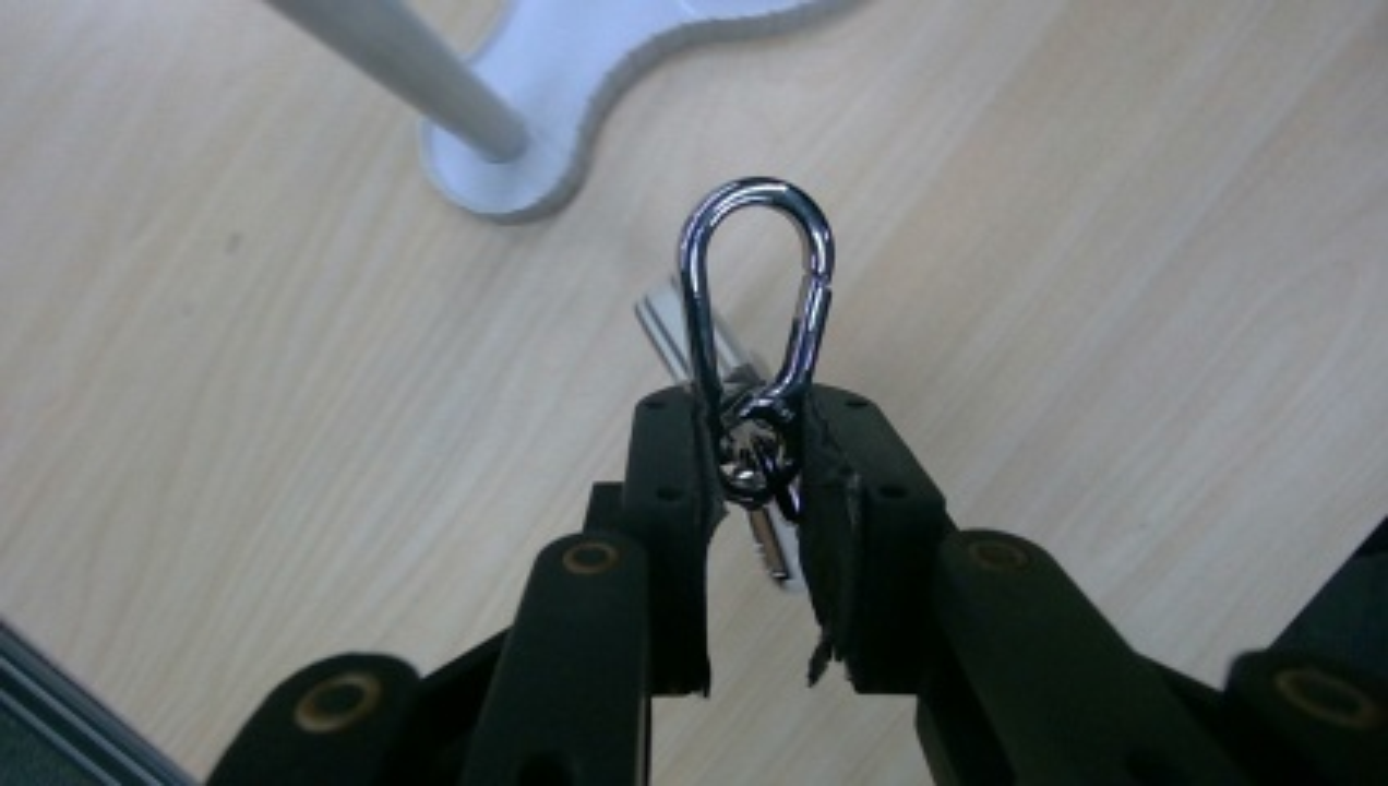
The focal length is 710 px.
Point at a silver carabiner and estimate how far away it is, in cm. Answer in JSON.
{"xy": [767, 404], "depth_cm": 9.8}
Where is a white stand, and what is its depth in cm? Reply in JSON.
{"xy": [492, 178], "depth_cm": 25.8}
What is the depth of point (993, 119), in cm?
25.0
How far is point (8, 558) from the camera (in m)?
0.302
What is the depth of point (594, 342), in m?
0.269
